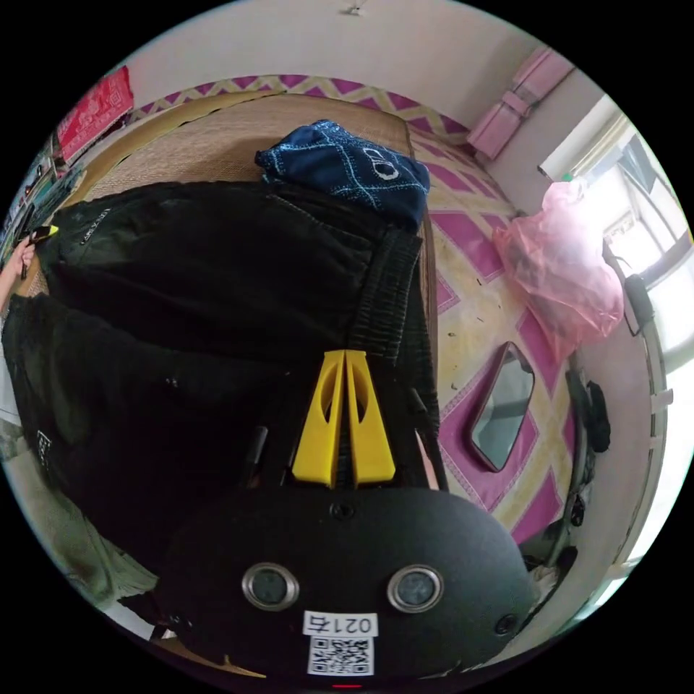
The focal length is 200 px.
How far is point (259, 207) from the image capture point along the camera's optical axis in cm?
34.8

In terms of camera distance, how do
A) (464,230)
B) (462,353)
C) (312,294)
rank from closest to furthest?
(312,294), (462,353), (464,230)

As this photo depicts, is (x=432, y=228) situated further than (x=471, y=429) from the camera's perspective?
Yes

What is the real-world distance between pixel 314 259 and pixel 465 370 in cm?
40.7

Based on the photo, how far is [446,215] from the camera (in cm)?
66.0

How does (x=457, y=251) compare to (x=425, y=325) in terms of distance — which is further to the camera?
(x=457, y=251)

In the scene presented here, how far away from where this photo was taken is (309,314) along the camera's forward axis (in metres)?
0.32

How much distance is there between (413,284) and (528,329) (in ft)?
1.82

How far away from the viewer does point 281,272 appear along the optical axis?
0.32 m

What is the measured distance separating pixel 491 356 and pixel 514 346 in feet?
0.34

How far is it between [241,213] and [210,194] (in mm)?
156

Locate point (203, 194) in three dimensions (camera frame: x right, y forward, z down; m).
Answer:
(-0.368, 0.342, -0.401)

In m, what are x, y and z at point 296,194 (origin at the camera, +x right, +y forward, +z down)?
(-0.123, 0.391, -0.372)

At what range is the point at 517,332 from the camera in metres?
0.55

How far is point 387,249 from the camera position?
395mm

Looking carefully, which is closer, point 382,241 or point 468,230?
point 382,241

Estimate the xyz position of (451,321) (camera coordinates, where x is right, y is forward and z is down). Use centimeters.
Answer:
(25.5, 47.3, -7.9)

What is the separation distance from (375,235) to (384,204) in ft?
0.37

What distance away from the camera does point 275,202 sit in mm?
362

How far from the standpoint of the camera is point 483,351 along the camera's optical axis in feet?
1.56

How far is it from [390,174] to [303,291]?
454 mm

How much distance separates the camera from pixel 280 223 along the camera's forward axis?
346 millimetres

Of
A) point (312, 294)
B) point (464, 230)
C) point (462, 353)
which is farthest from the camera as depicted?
point (464, 230)
